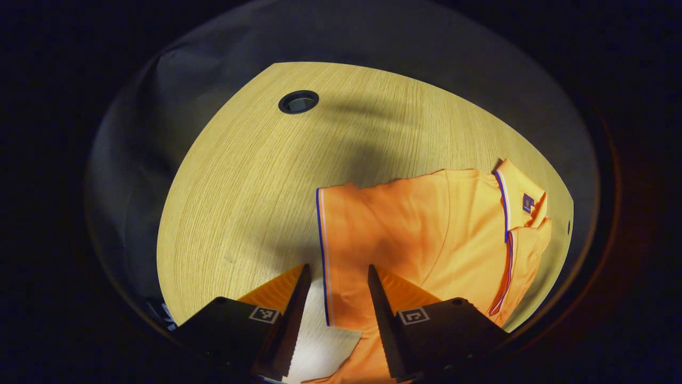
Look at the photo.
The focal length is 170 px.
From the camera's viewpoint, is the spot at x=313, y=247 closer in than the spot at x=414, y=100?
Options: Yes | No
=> Yes
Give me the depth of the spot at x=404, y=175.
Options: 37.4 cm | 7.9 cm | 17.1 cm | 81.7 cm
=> 17.1 cm
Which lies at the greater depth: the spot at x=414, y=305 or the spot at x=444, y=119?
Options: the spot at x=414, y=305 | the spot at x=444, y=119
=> the spot at x=444, y=119
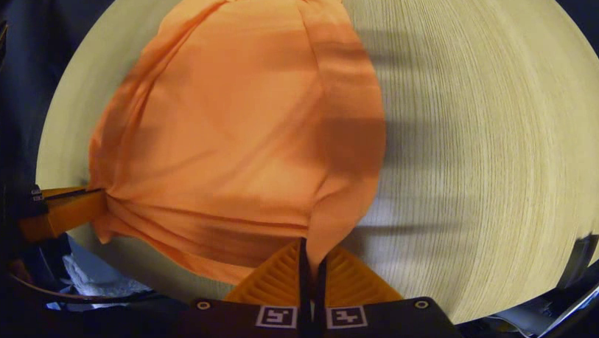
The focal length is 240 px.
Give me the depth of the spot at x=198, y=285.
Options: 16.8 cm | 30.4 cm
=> 16.8 cm
